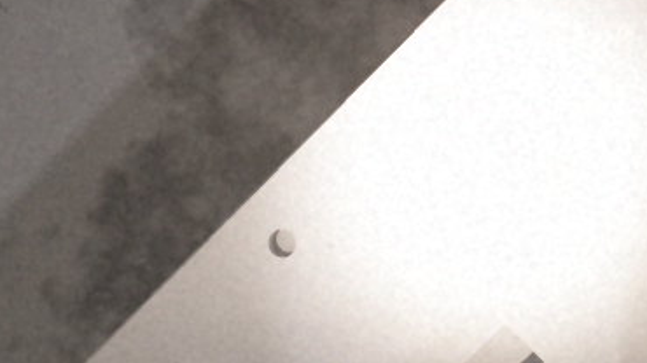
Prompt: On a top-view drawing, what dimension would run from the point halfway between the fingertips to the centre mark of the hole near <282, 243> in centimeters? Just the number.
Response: 4.4

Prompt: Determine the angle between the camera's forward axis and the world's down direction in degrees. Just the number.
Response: 9

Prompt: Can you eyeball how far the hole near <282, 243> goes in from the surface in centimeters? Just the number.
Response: 0.9

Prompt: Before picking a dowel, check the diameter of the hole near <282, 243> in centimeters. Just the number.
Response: 0.5

